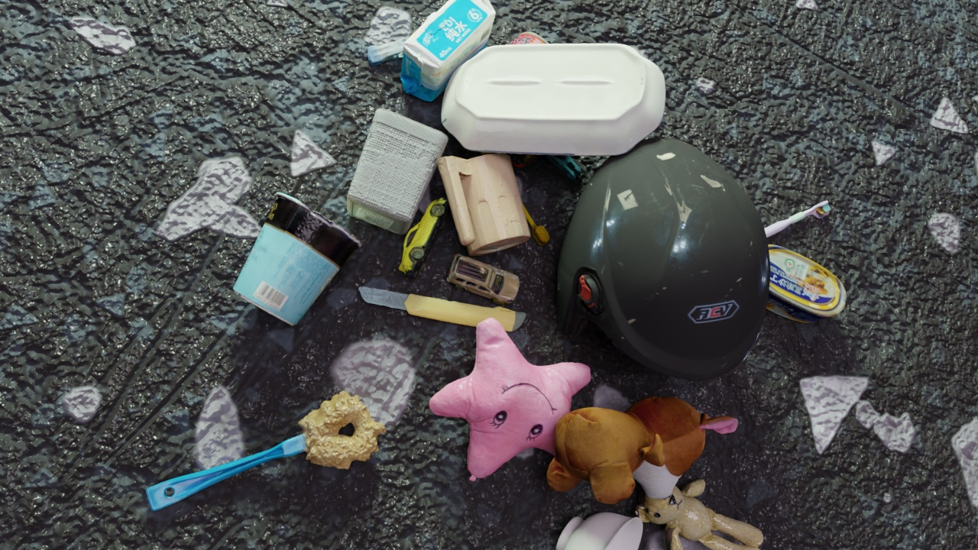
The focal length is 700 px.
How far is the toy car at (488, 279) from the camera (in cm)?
85.7
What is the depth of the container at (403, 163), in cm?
83.3
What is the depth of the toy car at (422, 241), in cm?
84.6
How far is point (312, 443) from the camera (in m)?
0.740
